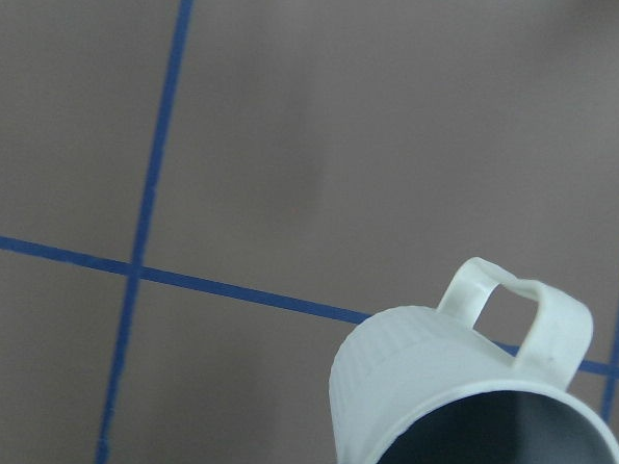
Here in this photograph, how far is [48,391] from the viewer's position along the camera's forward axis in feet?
1.248

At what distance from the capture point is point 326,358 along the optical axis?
0.389 metres

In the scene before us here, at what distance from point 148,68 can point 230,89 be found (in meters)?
0.066

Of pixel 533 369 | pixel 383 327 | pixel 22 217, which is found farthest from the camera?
pixel 22 217

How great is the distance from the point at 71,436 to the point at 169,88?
28.4 cm

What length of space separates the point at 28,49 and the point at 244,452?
14.10 inches

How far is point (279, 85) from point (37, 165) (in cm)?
19.7

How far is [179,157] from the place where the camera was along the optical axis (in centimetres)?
38.2

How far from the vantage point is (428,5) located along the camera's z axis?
1.275ft

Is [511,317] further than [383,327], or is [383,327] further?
[511,317]

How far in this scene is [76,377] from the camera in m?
0.381

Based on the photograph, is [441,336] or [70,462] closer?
[441,336]

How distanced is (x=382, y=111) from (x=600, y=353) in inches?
10.65

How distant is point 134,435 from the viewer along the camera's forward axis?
38.3cm

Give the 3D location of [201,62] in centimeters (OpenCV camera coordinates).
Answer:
(-8.5, -13.3, 38.2)

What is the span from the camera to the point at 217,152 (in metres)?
0.383

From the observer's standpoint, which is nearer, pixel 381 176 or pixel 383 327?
pixel 383 327

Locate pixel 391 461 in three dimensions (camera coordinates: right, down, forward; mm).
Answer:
(37, 103, 217)

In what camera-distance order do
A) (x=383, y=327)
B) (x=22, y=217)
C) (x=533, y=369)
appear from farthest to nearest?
(x=22, y=217) → (x=383, y=327) → (x=533, y=369)

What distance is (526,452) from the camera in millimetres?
183

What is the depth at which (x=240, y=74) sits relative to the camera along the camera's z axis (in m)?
0.383

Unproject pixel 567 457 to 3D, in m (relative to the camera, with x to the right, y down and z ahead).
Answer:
(0.090, 0.079, 0.167)

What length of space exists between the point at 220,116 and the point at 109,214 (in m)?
0.116
